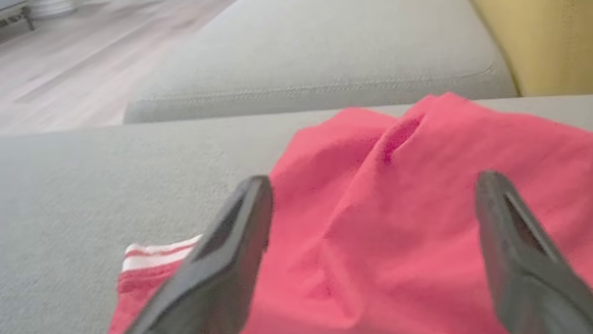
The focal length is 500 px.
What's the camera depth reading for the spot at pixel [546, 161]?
8.3 in.
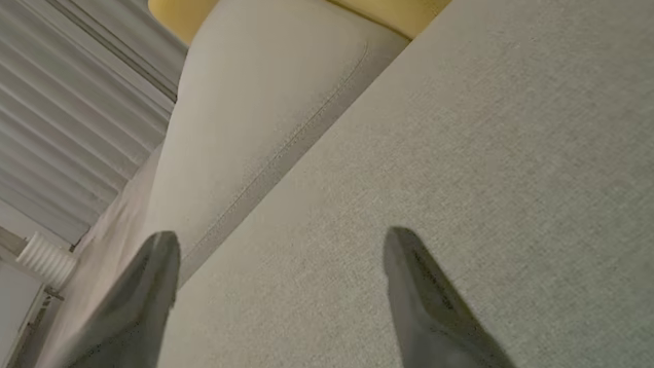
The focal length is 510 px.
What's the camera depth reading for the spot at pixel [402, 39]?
26.7 in.
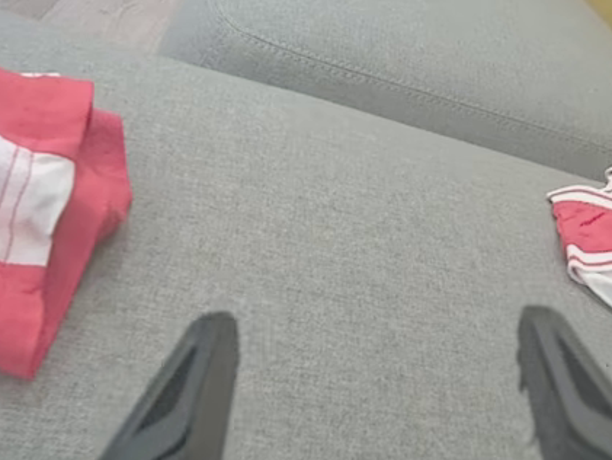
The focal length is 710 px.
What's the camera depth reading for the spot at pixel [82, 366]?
8.4 in.
